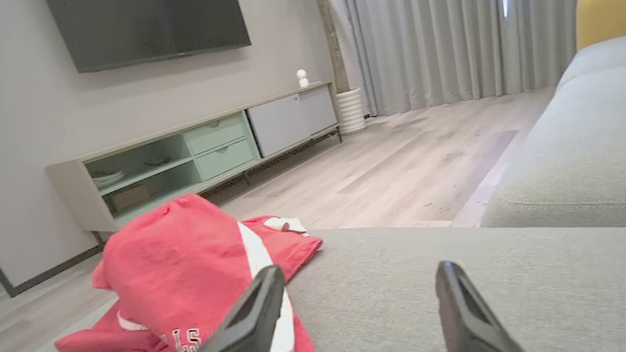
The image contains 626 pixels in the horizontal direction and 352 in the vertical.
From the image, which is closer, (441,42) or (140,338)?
(140,338)

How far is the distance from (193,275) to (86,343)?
11.3 cm

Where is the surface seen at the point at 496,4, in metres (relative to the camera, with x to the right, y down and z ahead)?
(1.522, -1.420, 3.247)

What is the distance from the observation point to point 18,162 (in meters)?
1.908

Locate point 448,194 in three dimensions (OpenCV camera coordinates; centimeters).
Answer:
(55.3, 7.3, 151.4)

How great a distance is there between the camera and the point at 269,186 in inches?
98.67

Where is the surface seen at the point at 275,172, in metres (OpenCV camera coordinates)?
(-0.270, -0.016, 2.831)

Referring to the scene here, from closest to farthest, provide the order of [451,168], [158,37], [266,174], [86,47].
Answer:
[451,168] → [86,47] → [158,37] → [266,174]

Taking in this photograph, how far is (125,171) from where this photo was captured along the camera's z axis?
2148mm

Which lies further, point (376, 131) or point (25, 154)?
point (376, 131)

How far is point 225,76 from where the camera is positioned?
2872mm

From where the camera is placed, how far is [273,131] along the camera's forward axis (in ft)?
8.746

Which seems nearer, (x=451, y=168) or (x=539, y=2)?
(x=451, y=168)

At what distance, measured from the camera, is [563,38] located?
9.870 ft

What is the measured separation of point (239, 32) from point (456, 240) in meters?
2.804

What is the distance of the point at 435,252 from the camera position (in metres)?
0.361

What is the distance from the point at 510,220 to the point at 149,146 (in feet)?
6.942

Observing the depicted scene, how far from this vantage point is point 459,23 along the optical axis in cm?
347.0

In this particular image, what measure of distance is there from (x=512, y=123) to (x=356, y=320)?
239.0 centimetres

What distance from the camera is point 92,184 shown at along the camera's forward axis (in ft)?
5.989

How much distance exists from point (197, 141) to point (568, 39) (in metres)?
2.906

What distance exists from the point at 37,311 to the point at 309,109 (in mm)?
2067

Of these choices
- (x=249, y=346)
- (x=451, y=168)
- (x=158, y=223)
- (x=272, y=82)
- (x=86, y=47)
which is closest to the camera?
(x=249, y=346)
